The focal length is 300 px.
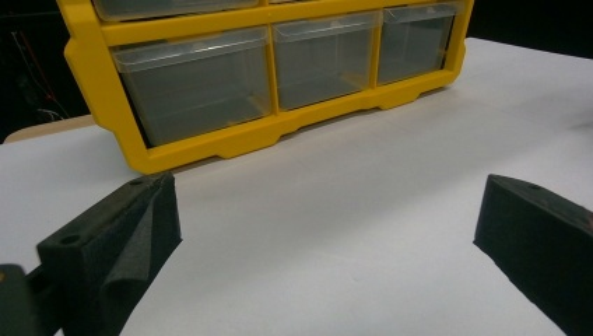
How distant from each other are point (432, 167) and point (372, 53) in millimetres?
140

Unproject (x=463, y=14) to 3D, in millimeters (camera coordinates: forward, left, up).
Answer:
(346, -192, 177)

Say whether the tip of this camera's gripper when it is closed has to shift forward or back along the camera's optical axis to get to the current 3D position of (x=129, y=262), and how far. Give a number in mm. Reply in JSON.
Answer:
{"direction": "back", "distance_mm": 45}

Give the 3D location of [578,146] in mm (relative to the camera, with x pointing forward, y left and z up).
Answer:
(272, -254, 20)

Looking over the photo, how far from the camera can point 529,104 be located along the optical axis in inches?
13.76

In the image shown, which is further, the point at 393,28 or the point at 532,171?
the point at 393,28

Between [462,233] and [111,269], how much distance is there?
7.76 inches

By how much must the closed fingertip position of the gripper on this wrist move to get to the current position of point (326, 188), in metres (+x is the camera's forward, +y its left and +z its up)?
(0.127, -0.014, -0.008)

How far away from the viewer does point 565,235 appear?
6.5 centimetres

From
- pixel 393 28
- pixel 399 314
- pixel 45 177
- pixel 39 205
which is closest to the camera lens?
pixel 399 314

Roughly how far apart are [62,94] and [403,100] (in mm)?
1675

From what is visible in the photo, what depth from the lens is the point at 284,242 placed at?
196mm

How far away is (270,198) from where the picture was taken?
0.234 meters

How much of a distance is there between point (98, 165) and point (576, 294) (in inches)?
13.07

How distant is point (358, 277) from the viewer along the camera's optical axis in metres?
0.171

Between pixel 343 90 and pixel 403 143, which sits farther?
pixel 343 90

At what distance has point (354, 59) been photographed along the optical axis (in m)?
0.312

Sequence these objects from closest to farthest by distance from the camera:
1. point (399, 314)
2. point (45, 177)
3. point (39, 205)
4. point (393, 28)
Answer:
point (399, 314) < point (39, 205) < point (45, 177) < point (393, 28)

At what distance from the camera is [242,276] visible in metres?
0.176

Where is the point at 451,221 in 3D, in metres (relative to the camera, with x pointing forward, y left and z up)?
(0.204, -0.104, -0.036)

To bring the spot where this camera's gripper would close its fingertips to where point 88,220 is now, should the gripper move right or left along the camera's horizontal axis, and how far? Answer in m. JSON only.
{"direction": "left", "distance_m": 0.054}

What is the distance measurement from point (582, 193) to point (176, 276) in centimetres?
28.5

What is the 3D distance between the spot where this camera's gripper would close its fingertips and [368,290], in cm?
8.3

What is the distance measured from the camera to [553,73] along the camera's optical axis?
426 millimetres

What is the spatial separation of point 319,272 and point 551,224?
12.6cm

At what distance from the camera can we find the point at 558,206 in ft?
0.231

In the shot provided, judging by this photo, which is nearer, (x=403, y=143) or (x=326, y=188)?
(x=326, y=188)
